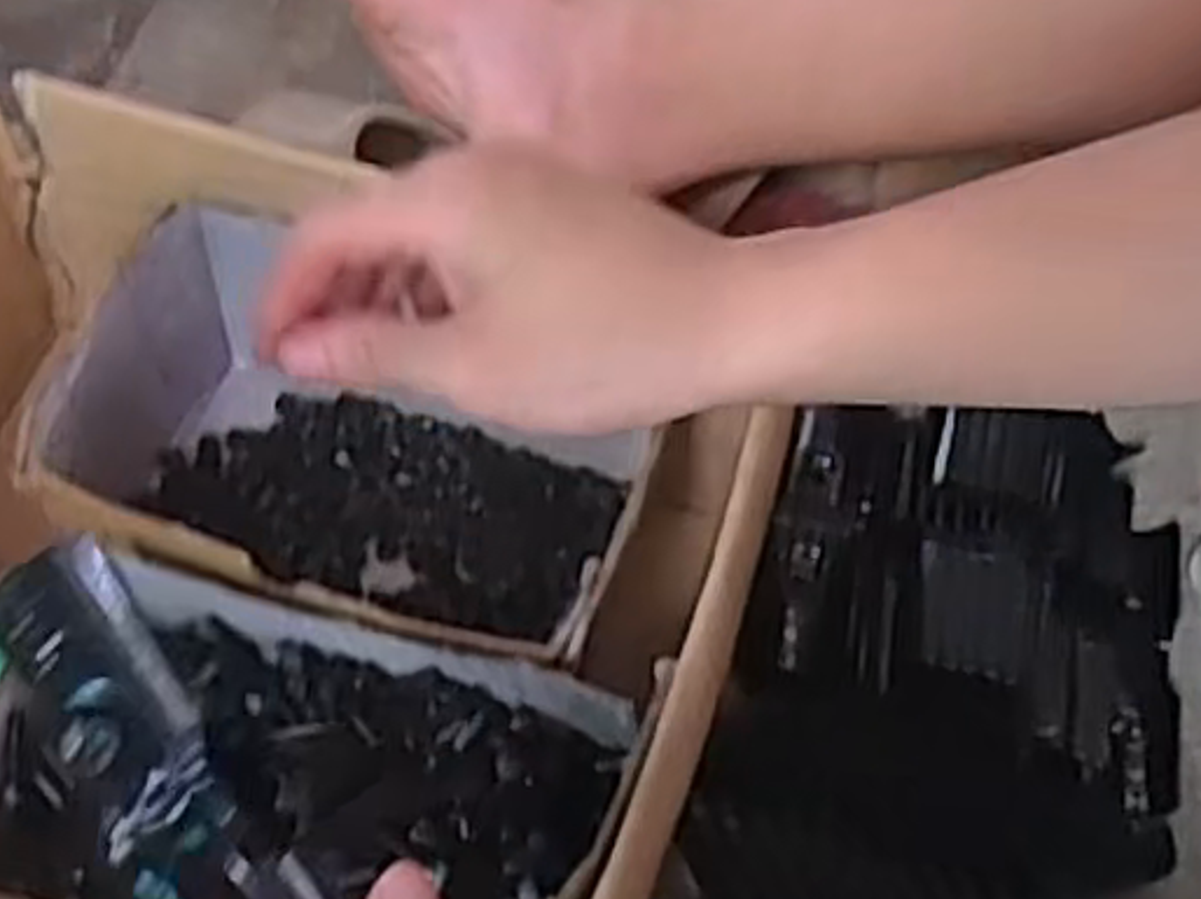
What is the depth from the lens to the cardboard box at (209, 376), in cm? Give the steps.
Opposite edges: (136, 244), (632, 524)
Real span across the line of sight ≈ 21.5 cm
Span in pixels = √((632 - 136)² + (524 - 244)²) = 570 px
Focal length ≈ 1540 px
Depth = focal length · real span / span in pixels = 1540 · 21.5 / 570 = 58.1 cm
